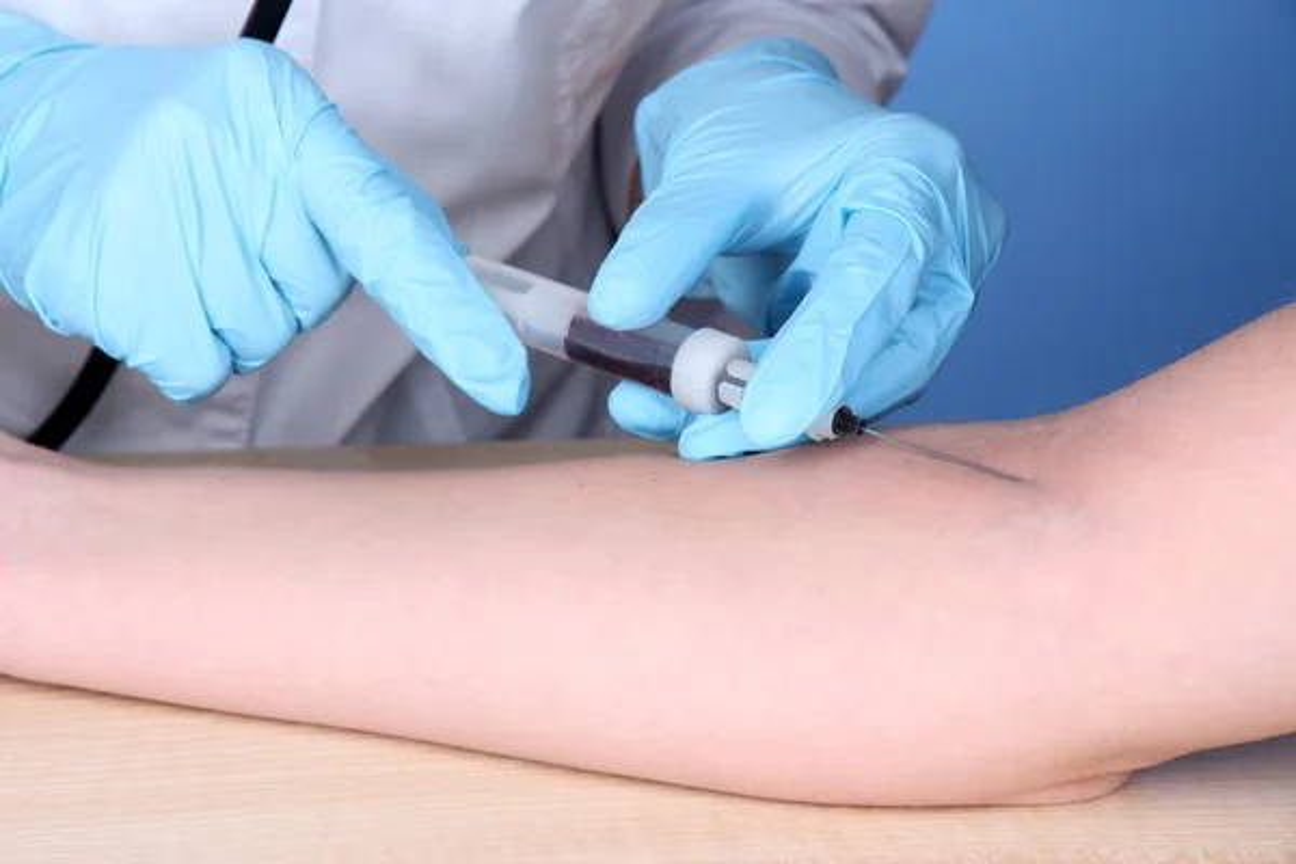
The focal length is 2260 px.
What's the distance from my viewpoint to the syringe?
=> 20.1 inches
What depth does the camera see the syringe needle at?
=> 19.3 inches
Estimate the camera's range to the surface at (415, 279).
=> 20.3 inches
Which is the more distant of the surface at (1171, 493) and the surface at (307, 206)?
=> the surface at (307, 206)
How much further from the lens than the surface at (690, 698) is the blue latex glove seen at (798, 243)?
=> 4.0 inches
Give me the direct distance from the syringe needle seen at (942, 454) to the surface at (1171, 493).
=> 2.4 inches
Please compute the straight-line distance between the blue latex glove seen at (798, 243) and the syringe seen at (651, 351).
=> 2.6 inches
